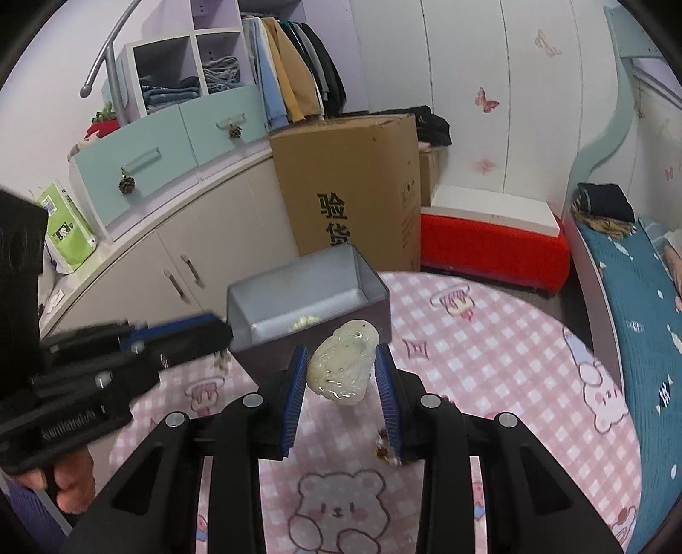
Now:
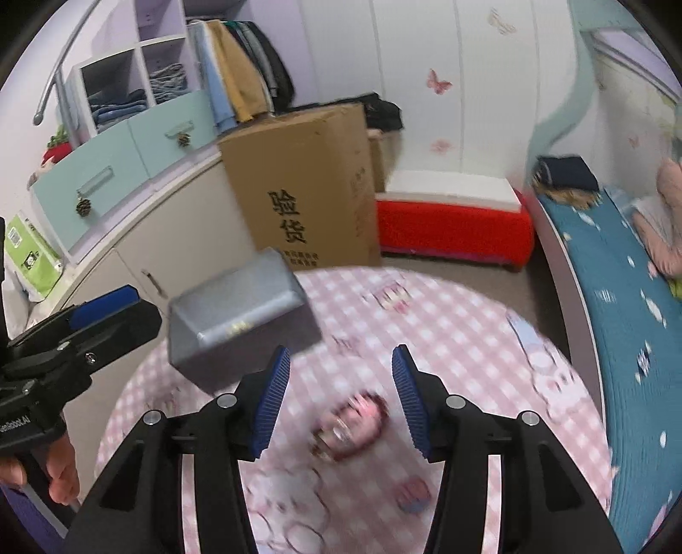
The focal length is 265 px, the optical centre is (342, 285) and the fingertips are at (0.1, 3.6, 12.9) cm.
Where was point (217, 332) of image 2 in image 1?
[275, 323]
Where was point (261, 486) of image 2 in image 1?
[316, 490]
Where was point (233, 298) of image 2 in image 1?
[297, 291]
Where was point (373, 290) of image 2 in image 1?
[439, 296]
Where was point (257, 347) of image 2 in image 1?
[320, 342]
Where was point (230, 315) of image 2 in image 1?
[292, 308]
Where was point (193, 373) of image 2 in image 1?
[247, 365]
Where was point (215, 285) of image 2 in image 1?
[277, 275]
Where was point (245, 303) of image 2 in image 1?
[309, 297]
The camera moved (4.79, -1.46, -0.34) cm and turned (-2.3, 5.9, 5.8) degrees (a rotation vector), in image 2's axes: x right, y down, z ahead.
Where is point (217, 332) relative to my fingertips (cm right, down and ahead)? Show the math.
In image 1: (275, 323)
Lens distortion: too large to triangulate
Depth ≈ 21.2 cm
Right of the camera ≈ -11.0 cm
Down from the camera ≈ 4.1 cm
Offset = (right, down, depth) - fingertips = (-11.0, 4.1, 21.2) - (0.1, 3.6, 12.9) = (-11.1, 0.5, 8.3) cm
Between the fingers? no
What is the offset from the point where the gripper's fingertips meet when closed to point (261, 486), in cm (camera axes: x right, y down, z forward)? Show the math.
In image 1: (316, 490)
Lens distortion: too large to triangulate
Depth ≈ 16.9 cm
Right of the camera ≈ -6.9 cm
Down from the camera ≈ 17.1 cm
Offset = (right, down, depth) - fingertips = (-6.9, 17.1, 16.9) - (0.1, 3.6, 12.9) = (-7.0, 13.5, 4.0) cm
Between the fingers? no
